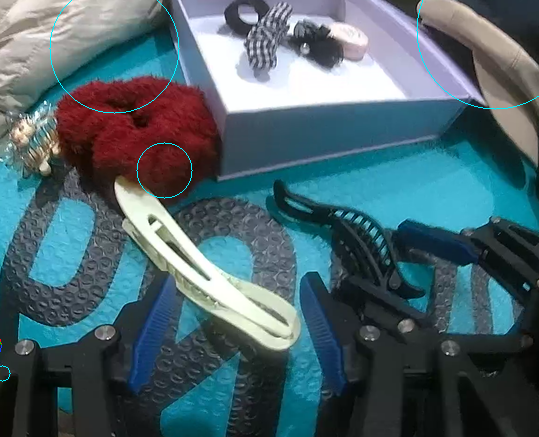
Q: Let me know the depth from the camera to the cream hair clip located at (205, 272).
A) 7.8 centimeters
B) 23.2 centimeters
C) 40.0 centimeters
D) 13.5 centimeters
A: D
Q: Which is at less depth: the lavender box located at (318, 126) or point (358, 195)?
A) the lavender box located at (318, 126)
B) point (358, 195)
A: A
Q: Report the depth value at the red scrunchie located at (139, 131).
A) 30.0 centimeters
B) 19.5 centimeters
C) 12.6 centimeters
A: C
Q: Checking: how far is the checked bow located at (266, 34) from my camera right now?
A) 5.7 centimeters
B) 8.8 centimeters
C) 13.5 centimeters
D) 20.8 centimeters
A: D
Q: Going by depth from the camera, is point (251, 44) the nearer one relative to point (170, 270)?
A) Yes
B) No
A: B
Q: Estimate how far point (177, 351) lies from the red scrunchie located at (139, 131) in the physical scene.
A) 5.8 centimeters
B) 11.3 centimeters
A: B
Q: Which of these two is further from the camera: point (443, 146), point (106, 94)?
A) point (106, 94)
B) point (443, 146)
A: B
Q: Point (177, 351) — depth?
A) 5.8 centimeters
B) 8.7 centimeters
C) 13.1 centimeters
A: C
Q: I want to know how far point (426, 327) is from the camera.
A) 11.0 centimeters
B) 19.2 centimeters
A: A
